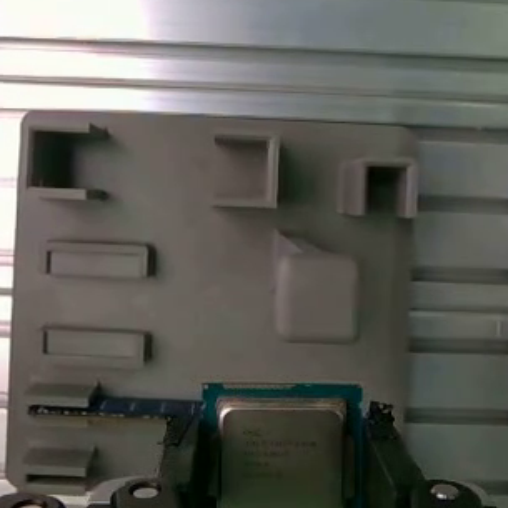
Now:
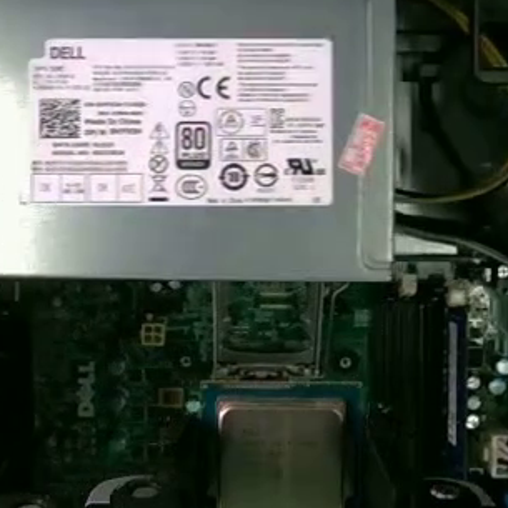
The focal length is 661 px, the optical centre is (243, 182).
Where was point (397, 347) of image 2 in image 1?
out of view
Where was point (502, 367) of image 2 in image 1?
out of view
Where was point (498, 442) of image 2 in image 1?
out of view
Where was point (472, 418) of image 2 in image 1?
out of view
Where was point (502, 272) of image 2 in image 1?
out of view
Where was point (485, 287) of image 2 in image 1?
out of view
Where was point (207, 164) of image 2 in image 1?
out of view
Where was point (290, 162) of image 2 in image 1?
out of view
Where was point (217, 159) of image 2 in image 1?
out of view
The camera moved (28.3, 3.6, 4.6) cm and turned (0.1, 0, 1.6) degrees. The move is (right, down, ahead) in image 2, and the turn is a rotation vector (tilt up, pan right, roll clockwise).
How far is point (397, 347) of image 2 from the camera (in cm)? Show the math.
Same point in image 1: out of view, so can't triangulate
Depth ≈ 30.8 cm
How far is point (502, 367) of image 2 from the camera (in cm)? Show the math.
Same point in image 1: out of view, so can't triangulate
Depth ≈ 30.1 cm
